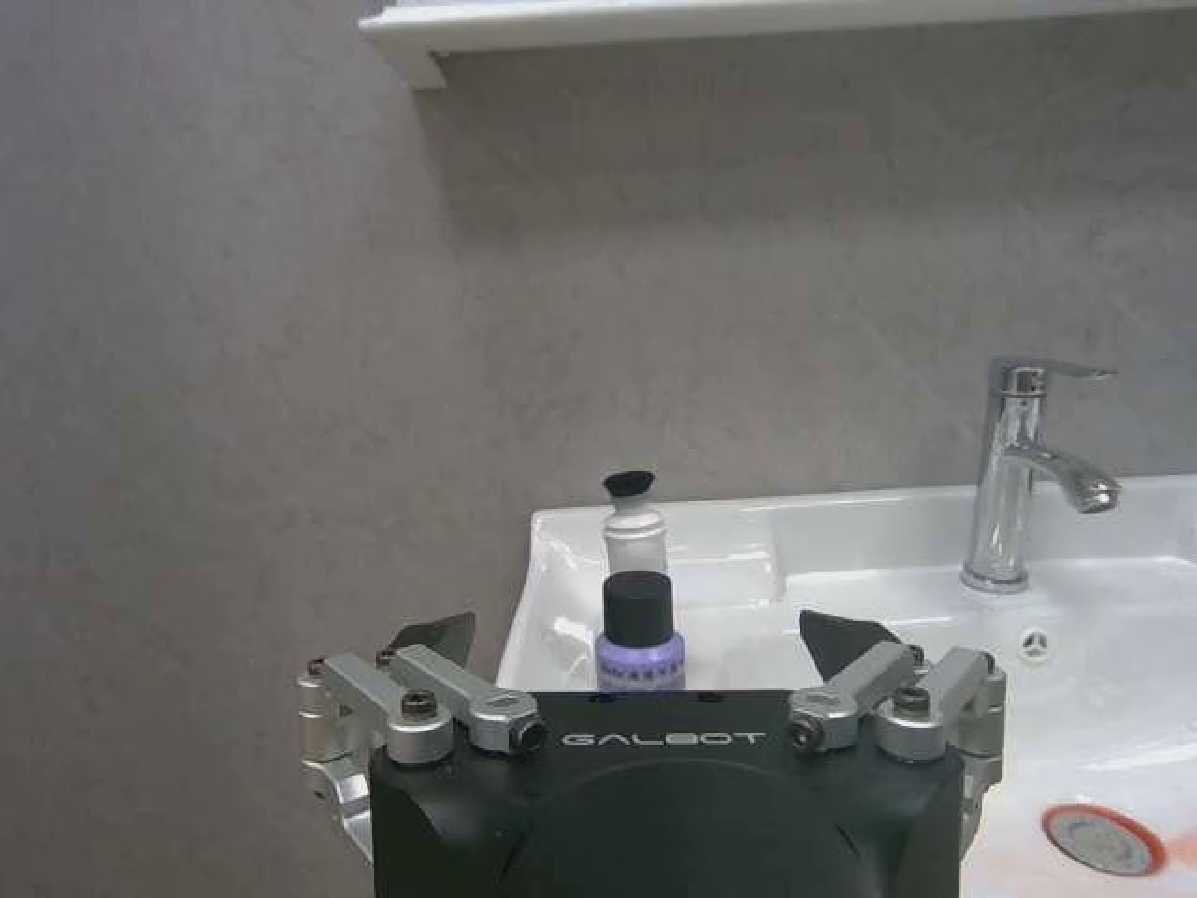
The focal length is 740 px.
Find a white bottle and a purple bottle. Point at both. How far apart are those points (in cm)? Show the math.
White bottle: pixel (633, 532), depth ≈ 45.6 cm
Purple bottle: pixel (638, 650), depth ≈ 33.3 cm
Offset across the image ≈ 4.1 cm
Depth offset = 45.6 − 33.3 = 12.3 cm
Total distance = √(offset across the image² + depth offset²) = √(4.1² + 12.3²) = 13.0 cm
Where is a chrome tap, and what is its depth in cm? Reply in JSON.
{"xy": [1016, 457], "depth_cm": 57.7}
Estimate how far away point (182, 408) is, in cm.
67.1
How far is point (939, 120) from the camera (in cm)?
60.9
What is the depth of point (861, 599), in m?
0.621
